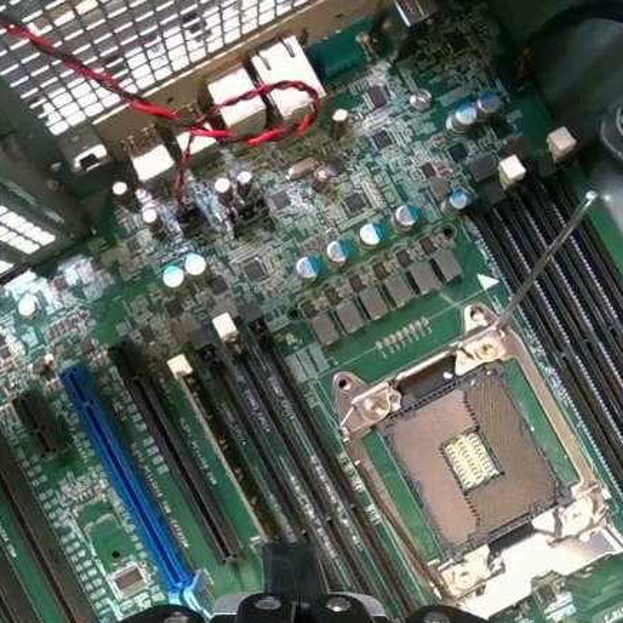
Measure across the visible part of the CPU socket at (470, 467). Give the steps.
Real size ≈ 7.8 cm
Opposite edges: (382, 514), (565, 417)
Apparent size = √((565 - 382)² + (514 - 417)²) = 207 px
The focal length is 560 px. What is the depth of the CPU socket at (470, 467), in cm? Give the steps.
Distance = focal length · real size / apparent size = 560 · 7.8 / 207 = 21.1 cm
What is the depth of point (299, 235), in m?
0.215
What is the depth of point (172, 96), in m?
0.189
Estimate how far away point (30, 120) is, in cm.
16.5
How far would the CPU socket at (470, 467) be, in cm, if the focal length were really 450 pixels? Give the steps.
Distance = focal length · real size / apparent size = 450 · 7.8 / 207 = 17.0 cm
